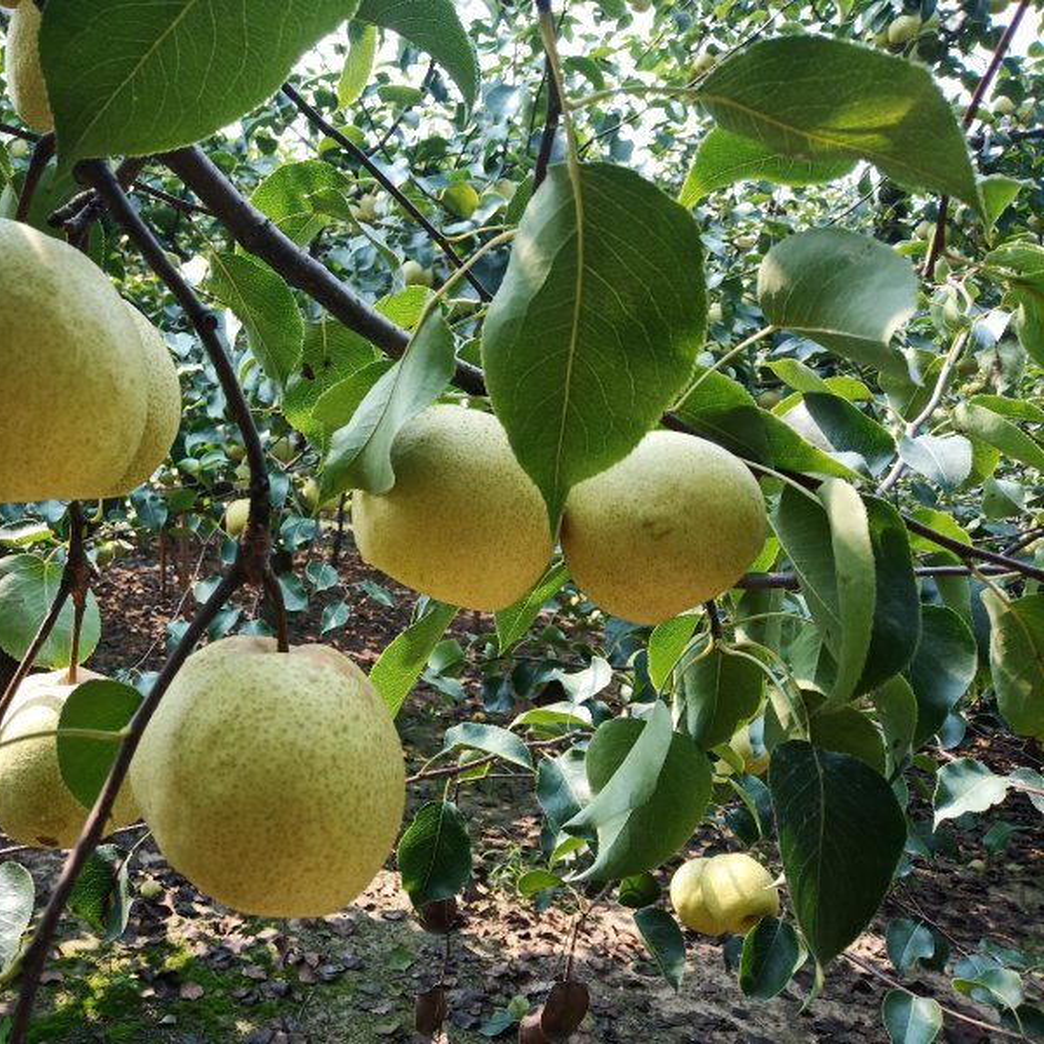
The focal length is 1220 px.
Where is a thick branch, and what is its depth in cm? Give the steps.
Pixel: (298, 261)
Edges: (162, 157), (482, 394)
Apparent size = sqrt((482 - 162)^2 + (394 - 157)^2) = 398 px
Physical size ≈ 14.5 cm
Distance = focal length * physical size / apparent size = 1220 * 14.5 / 398 = 44.4 cm
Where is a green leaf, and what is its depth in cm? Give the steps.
Pixel: (592, 324)
Edges: (554, 522), (630, 171)
Apparent size = sqrt((630 - 554)^2 + (522 - 171)^2) = 359 px
Physical size ≈ 9.9 cm
Distance = focal length * physical size / apparent size = 1220 * 9.9 / 359 = 33.6 cm
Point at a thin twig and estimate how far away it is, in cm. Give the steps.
Pixel: (383, 183)
Edges: (286, 84), (491, 300)
Apparent size = sqrt((491 - 286)^2 + (300 - 84)^2) = 298 px
Physical size ≈ 13.8 cm
Distance = focal length * physical size / apparent size = 1220 * 13.8 / 298 = 56.5 cm
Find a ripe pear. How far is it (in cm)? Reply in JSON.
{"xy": [9, 374], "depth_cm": 33.7}
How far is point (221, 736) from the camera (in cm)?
35.5
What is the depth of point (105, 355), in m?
0.353
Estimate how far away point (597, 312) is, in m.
0.337
